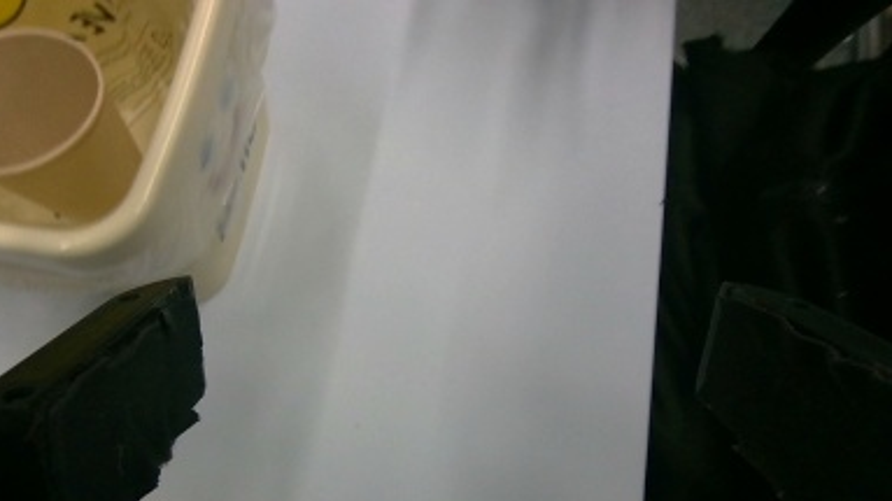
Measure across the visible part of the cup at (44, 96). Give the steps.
Physical size ≈ 7.2 cm
Edge pixels: (4, 184), (71, 40)
Size in pixels = √((71 - 4)² + (184 - 40)²) = 159 px
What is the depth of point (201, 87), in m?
0.174
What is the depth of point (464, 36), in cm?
35.4
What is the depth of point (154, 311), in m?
0.078
